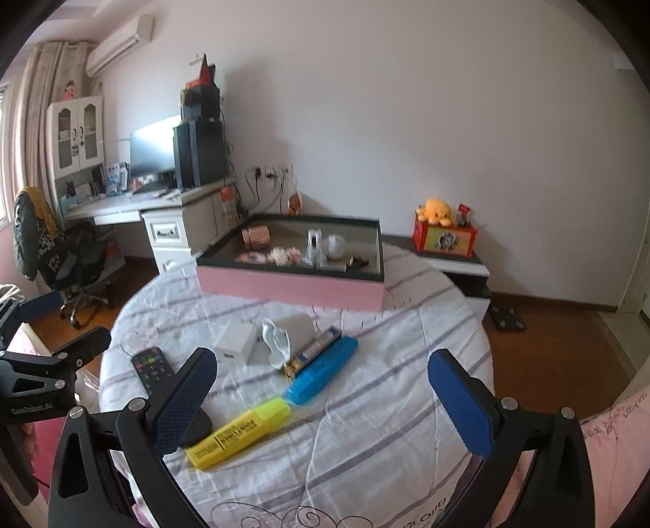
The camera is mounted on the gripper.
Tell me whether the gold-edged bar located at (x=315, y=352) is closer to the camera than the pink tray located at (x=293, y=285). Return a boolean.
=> true
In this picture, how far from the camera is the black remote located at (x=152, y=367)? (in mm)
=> The depth is 211 millimetres.
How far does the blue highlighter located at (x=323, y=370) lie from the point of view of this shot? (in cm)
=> Approximately 23.2 centimetres.
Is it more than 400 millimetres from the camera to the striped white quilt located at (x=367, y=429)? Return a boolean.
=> false
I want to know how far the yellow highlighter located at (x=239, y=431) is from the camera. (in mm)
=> Maybe 165 millimetres.
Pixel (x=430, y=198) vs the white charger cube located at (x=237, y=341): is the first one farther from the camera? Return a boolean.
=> true
